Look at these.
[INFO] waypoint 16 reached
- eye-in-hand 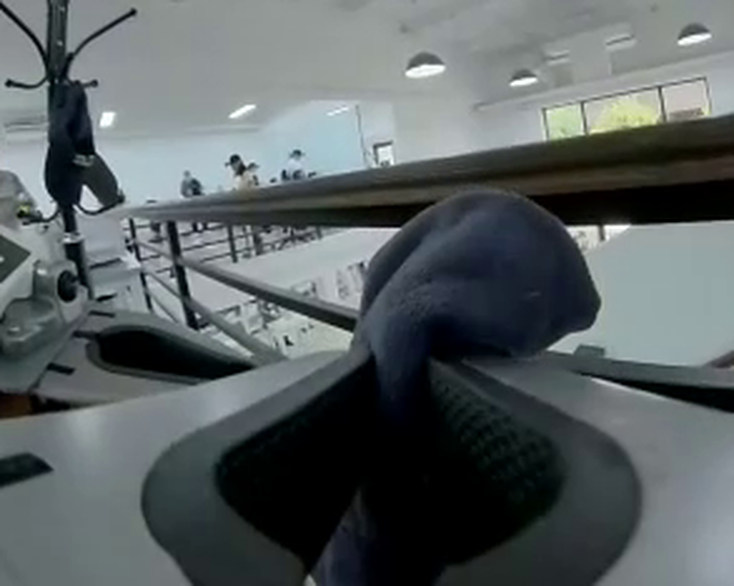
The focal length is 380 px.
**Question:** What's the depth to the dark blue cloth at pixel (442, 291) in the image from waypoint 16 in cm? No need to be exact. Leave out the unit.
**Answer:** 10

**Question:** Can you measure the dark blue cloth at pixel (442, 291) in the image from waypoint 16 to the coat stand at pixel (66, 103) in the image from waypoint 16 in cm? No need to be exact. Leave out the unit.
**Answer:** 104

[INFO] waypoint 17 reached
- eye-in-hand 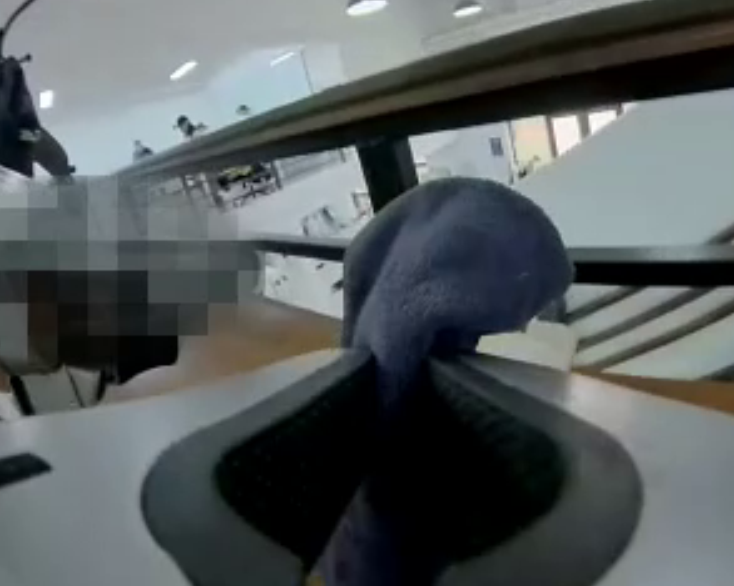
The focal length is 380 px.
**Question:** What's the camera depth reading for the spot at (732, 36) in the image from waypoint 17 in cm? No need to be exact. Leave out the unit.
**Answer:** 15

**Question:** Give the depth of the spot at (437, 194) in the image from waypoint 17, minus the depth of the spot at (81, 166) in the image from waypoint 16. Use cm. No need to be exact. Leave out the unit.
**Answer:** -65

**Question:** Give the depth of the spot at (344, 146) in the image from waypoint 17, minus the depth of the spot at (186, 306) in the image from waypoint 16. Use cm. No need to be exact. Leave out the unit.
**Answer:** -120

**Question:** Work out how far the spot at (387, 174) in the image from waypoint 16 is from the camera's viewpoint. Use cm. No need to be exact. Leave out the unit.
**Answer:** 42

